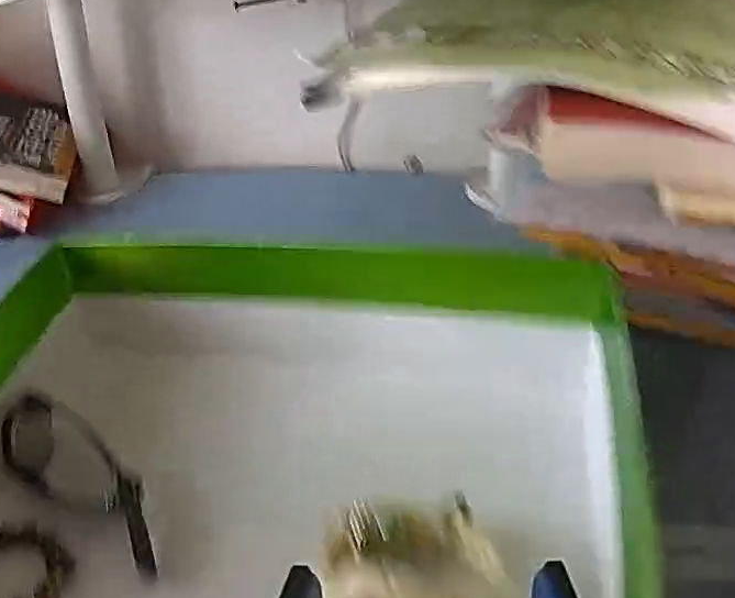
the depth at the point at x=516, y=463? 282 millimetres or so.
How far away from the viewer does the point at x=657, y=322 sit? Roughly 331 millimetres from the viewpoint.
Could you estimate how far the point at x=341, y=390 is from the camera? Looks like 326 millimetres.
Does the point at x=110, y=579 sit beyond the 100 millimetres mark from the camera? yes
Tell me if the point at x=352, y=220 is nearer to the camera than 250 millimetres. no
What's the range from the camera to the point at x=21, y=240? I'd say 481 millimetres.
I want to know how far the point at x=64, y=231 is from the camera. I'd say 507 millimetres.
